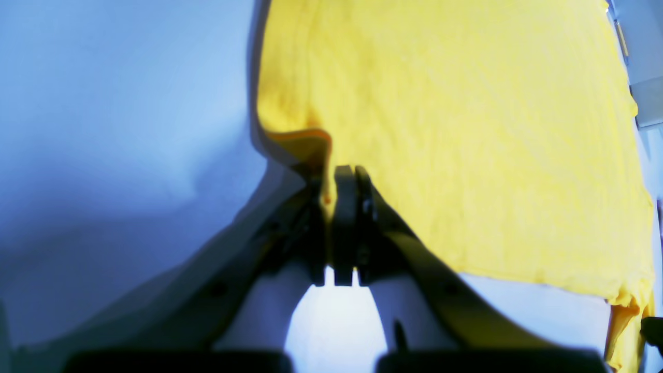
The real-world distance between pixel (x=242, y=111) and pixel (x=47, y=319) is approximately 3.4 inches.
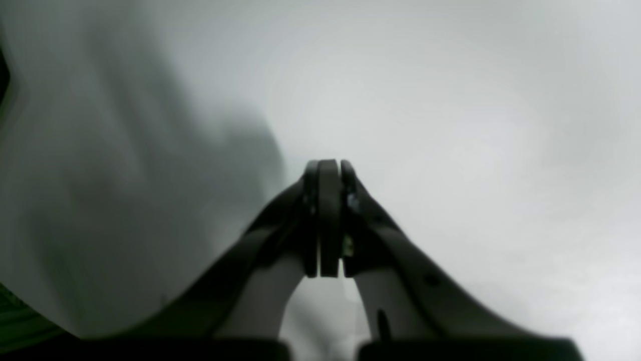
The real-world distance between pixel (x=599, y=302) and pixel (x=223, y=81) is approximately 10.5 inches.
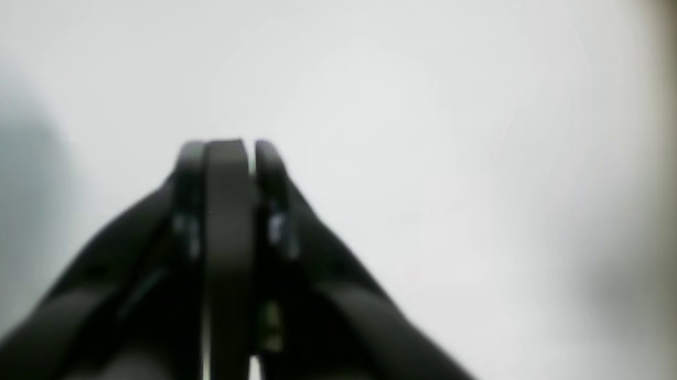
The real-world distance between pixel (x=569, y=345) and pixel (x=298, y=249) is approximately 5.8 inches.
